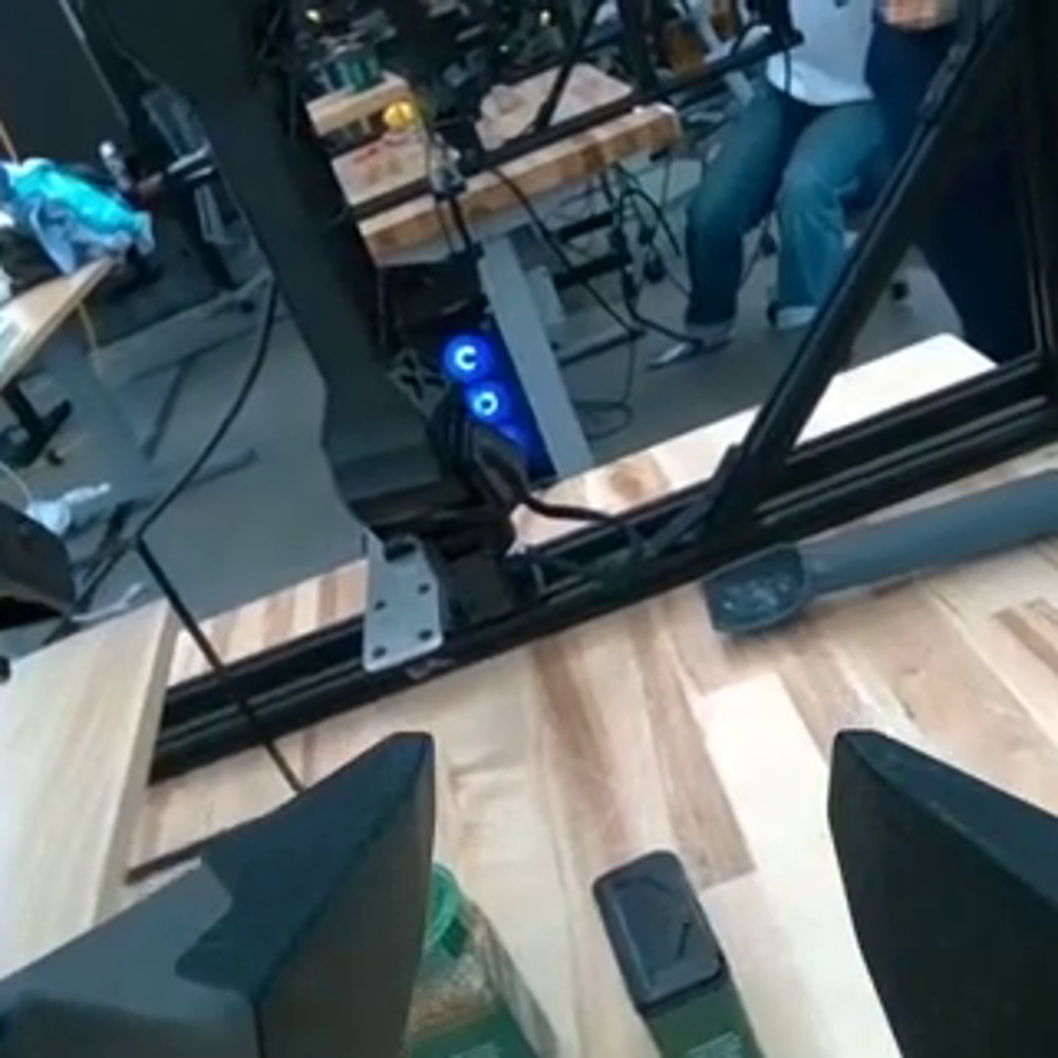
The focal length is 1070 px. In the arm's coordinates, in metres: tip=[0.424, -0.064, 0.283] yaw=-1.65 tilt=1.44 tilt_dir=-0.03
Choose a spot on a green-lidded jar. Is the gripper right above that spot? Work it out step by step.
Green-lidded jar: at (482, 1043)
Going straight down, the gripper lands: below the picture
Offset right in the picture: about -0.115 m
Offset up in the picture: about 0.157 m
Picture right, in the arm's axes = (cos(yaw), sin(yaw)) = (cos(-1.65), sin(-1.65)) = (-0.079, -0.997)
Picture up, in the arm's axes = (-sin(yaw), cos(yaw)) = (0.997, -0.079)
Move = offset right * picture right + offset up * picture up = -0.115 * (-0.079, -0.997) + 0.157 * (0.997, -0.079) = (0.166, 0.102) m
Target = tip + move = (0.424, -0.064) + (0.166, 0.102) = (0.590, 0.038) m
Length of the move = sqrt(0.166^2 + 0.102^2) = 0.195 m
Lined up (within 0.02 m)? 0.195 >= 0.02, so no
